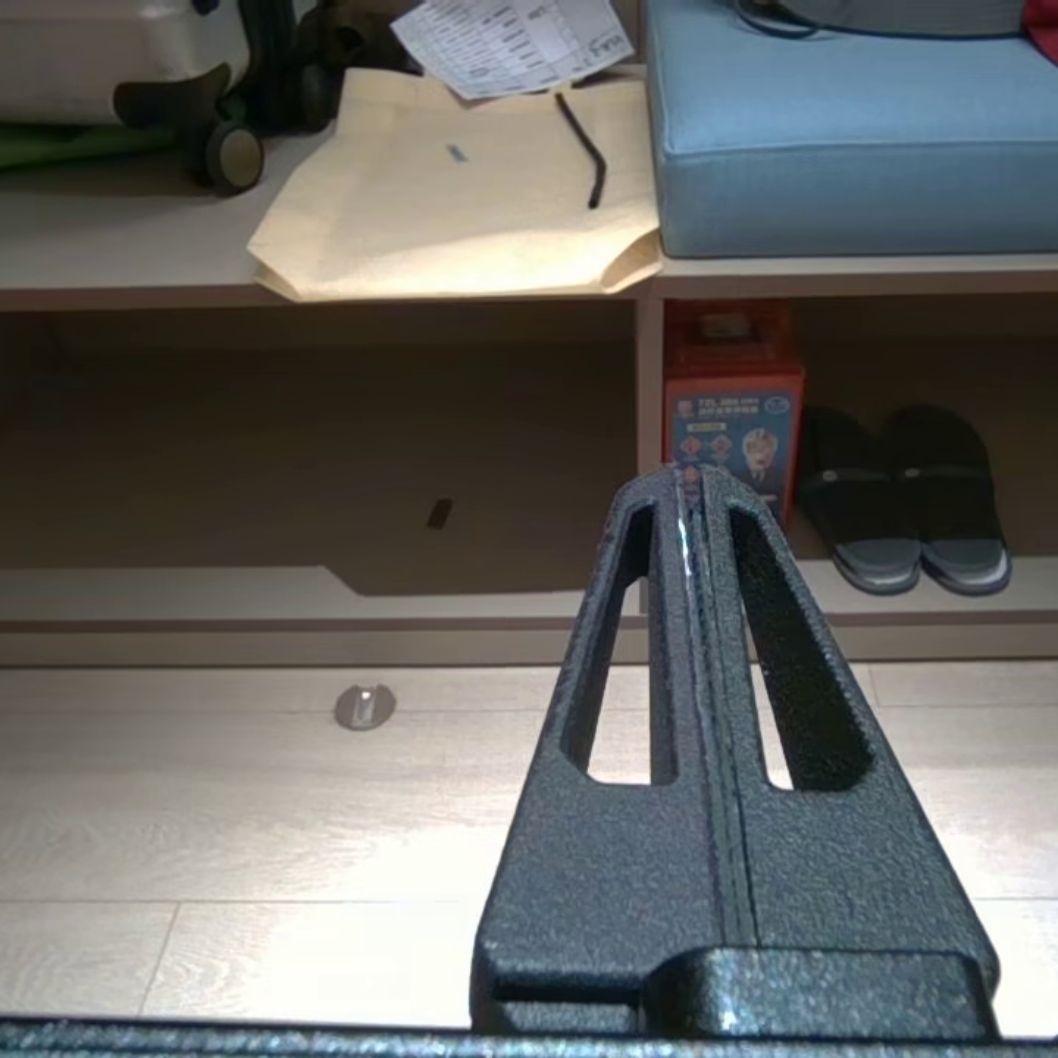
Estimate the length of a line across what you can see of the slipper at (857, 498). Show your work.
Real size ≈ 10.0 cm
Edge pixels: (808, 517), (898, 484)
Apparent size = √((898 - 808)² + (517 - 484)²) = 96 px
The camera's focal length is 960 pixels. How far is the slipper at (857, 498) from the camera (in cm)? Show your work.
Distance from the camera = focal length × real size / apparent size = 960 × 10.0 / 96 = 100.0 cm
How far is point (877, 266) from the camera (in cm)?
69.3
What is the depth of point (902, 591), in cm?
92.3
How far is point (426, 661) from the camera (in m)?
0.97
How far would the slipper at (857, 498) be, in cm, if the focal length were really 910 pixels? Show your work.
Distance from the camera = focal length × real size / apparent size = 910 × 10.0 / 96 = 94.8 cm
